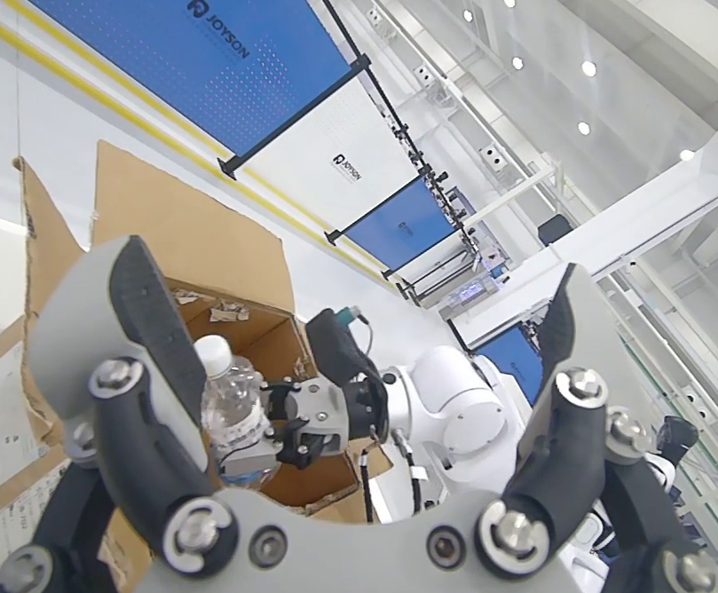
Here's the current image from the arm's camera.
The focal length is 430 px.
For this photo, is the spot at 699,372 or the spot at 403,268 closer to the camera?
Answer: The spot at 403,268
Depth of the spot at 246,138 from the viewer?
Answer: 9 ft
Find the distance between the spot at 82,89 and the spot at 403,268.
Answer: 14 ft
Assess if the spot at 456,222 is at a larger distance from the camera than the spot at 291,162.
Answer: Yes
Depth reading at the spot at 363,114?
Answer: 9 ft
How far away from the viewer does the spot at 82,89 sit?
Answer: 6 ft
